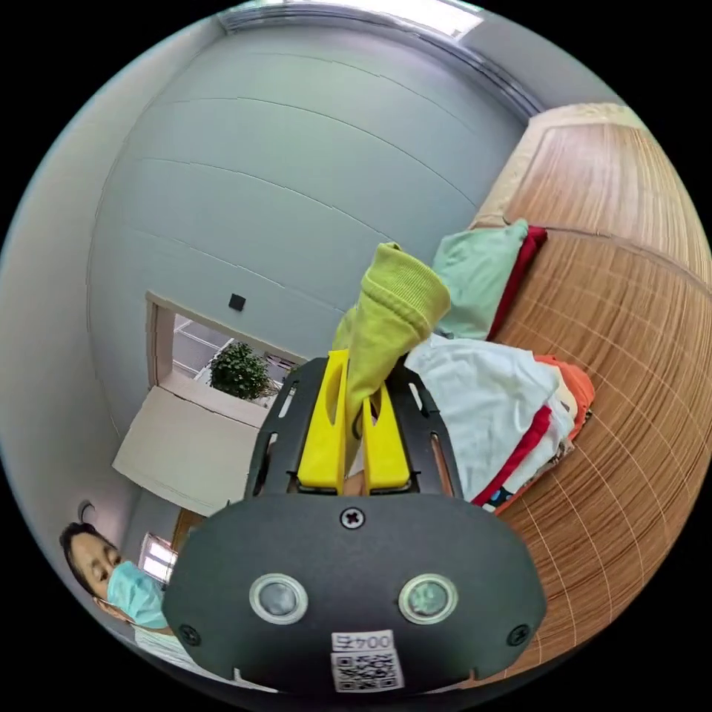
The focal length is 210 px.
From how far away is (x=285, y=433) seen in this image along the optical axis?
0.070m

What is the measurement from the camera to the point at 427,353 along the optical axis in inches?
19.53

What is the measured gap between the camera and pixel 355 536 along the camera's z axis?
0.039 m

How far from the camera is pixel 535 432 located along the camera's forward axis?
229mm
